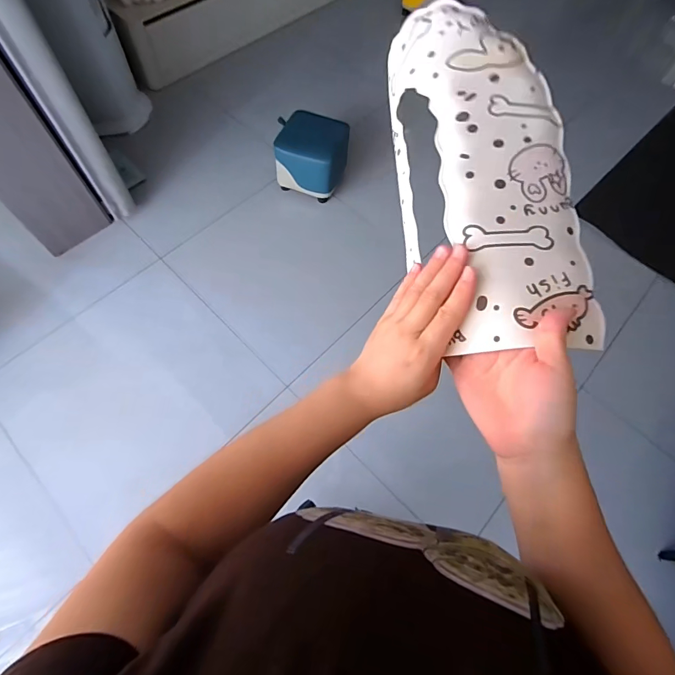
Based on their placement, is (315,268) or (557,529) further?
(315,268)

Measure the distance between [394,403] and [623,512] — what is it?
5.301ft

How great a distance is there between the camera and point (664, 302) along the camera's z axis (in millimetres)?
1830

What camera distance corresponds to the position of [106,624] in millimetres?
272

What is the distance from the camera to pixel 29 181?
142.0cm

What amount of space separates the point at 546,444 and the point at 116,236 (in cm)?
200.2

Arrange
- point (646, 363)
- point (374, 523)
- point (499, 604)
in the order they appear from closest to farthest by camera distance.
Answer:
point (499, 604), point (374, 523), point (646, 363)

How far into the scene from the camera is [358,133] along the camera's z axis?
5.757 feet

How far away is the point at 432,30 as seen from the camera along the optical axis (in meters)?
0.419

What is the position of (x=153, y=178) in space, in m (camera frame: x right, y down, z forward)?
(-0.897, -0.777, 1.878)

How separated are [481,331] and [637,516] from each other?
5.291 ft

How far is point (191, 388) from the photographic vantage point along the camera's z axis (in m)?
2.366

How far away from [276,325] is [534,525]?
1.710 metres

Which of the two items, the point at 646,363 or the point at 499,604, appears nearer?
the point at 499,604

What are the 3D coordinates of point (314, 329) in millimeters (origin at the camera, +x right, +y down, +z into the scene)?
(-115, -48, 1977)

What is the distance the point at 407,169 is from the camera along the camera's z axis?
0.546 metres

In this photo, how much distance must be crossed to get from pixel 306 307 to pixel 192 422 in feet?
3.405

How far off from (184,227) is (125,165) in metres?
0.434

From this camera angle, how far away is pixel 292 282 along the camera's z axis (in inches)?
77.40

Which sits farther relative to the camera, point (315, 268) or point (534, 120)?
point (315, 268)

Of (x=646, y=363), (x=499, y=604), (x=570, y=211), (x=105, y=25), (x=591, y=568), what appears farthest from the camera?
(x=646, y=363)

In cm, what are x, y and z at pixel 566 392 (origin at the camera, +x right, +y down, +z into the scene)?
(16.5, 3.8, 29.6)

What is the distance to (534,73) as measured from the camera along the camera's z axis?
1.291 feet
